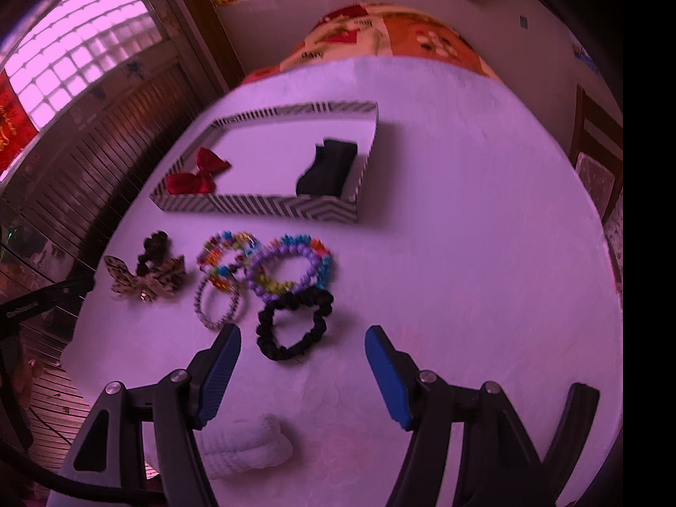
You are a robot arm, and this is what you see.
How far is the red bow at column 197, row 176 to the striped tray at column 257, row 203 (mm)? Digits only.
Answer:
156
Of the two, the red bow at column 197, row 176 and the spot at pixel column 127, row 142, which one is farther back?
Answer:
spot at pixel column 127, row 142
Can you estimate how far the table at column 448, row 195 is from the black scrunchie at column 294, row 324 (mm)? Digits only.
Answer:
218
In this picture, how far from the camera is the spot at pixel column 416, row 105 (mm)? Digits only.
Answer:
312
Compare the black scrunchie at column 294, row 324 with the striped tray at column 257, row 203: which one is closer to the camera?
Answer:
black scrunchie
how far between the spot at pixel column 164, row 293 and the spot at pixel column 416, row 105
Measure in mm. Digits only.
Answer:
486
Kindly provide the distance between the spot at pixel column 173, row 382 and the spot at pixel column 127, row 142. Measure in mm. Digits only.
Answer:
656
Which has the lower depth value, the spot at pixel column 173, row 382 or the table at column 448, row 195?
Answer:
spot at pixel column 173, row 382
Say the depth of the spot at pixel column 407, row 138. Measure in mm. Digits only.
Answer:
287
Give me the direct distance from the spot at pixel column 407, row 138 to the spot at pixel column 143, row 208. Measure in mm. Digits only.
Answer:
478
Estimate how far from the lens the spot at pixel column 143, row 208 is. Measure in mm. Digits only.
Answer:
384
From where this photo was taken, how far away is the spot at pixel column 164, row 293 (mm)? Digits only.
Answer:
252
